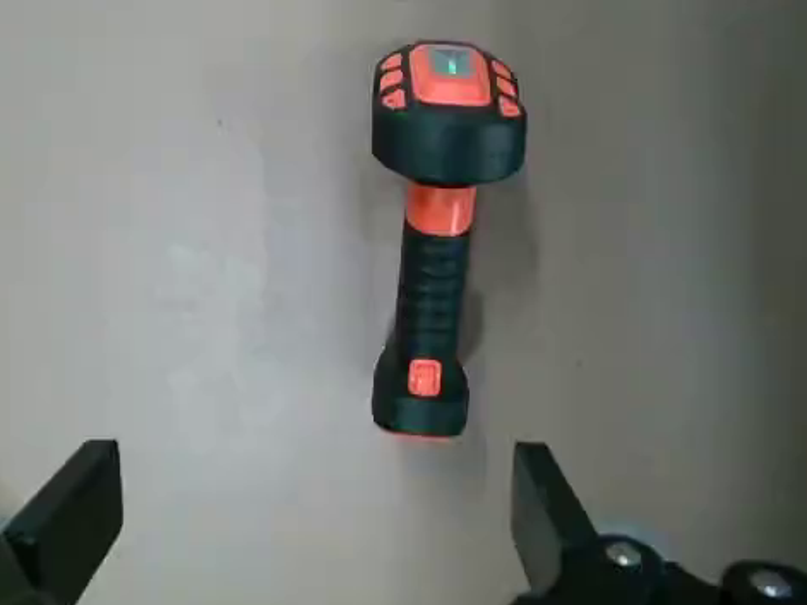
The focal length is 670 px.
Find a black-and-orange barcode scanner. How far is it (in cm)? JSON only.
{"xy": [439, 232], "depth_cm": 30.8}
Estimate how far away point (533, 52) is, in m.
0.368
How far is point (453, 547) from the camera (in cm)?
41.1
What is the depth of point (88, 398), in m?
0.403
